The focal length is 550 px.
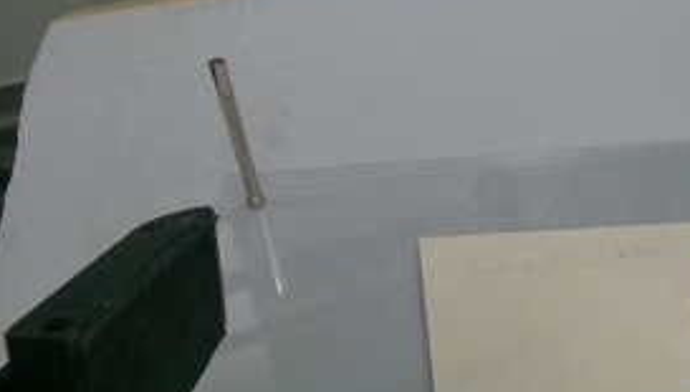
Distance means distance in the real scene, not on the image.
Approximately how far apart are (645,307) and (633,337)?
0.015 metres

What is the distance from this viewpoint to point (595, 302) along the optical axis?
0.620 ft

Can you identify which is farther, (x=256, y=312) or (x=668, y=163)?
(x=668, y=163)

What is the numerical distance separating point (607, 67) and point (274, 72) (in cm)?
19.2

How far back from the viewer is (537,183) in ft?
0.776

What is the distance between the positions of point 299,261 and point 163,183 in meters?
0.084

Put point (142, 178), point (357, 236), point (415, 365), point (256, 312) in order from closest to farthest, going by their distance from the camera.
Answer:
point (415, 365) → point (256, 312) → point (357, 236) → point (142, 178)

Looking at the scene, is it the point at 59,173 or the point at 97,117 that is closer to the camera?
the point at 59,173

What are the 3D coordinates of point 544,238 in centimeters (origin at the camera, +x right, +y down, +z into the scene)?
(8.0, 1.7, 21.2)

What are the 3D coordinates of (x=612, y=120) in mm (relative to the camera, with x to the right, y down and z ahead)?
(136, -39, 264)

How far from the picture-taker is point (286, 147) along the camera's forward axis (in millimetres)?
272

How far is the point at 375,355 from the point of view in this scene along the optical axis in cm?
18.4

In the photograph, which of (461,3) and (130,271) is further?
(461,3)

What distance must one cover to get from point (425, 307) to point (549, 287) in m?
0.047

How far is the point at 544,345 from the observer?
0.179 m

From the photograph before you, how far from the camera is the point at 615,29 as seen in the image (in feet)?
1.078

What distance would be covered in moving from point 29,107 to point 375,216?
8.28 inches

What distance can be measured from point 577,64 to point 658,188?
0.106m

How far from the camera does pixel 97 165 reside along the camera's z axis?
0.275 meters

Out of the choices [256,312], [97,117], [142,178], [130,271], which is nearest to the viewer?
[130,271]

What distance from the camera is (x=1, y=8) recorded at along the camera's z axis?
124.9cm

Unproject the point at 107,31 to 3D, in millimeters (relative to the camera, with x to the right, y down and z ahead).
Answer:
(-153, -107, 376)

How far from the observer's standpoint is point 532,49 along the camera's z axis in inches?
12.60
